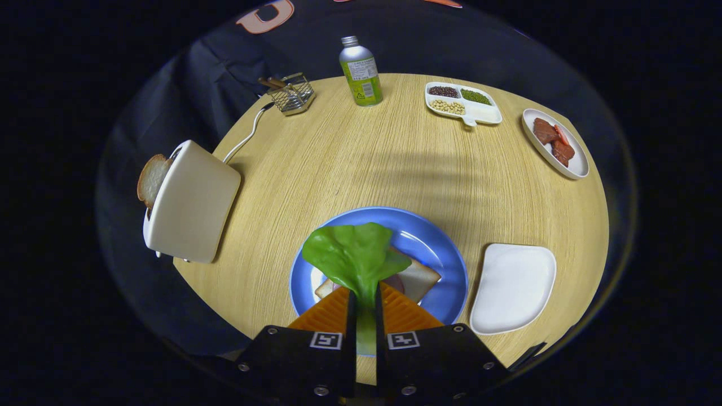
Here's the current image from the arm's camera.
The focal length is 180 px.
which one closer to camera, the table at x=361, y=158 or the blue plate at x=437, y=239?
blue plate

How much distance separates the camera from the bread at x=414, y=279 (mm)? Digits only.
186

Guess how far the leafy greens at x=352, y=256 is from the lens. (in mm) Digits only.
148

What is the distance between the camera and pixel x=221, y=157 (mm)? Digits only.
405

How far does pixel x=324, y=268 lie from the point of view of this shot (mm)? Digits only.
143

